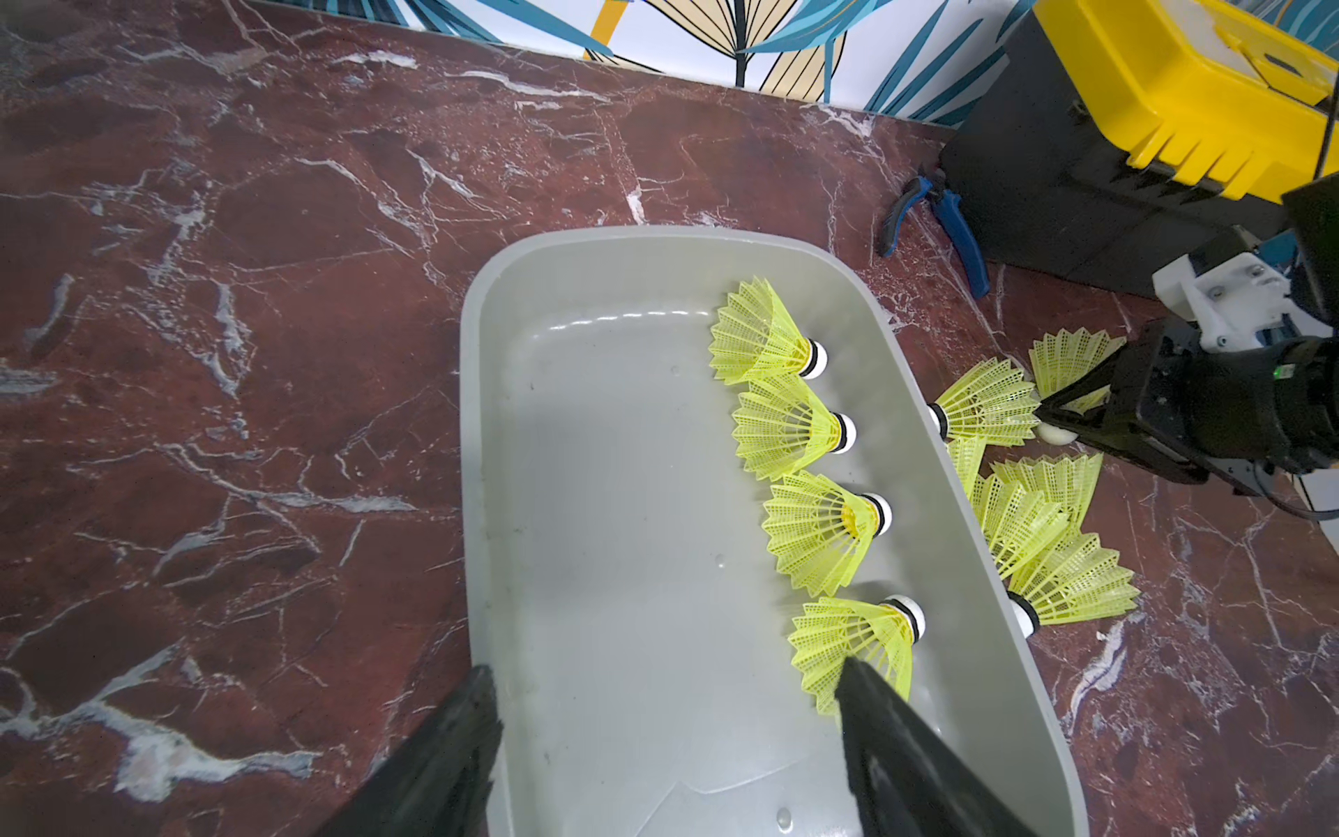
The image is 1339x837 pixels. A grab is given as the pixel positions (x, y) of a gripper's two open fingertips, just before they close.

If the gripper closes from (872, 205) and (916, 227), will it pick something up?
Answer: Yes

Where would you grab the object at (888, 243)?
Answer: [[882, 196], [908, 234]]

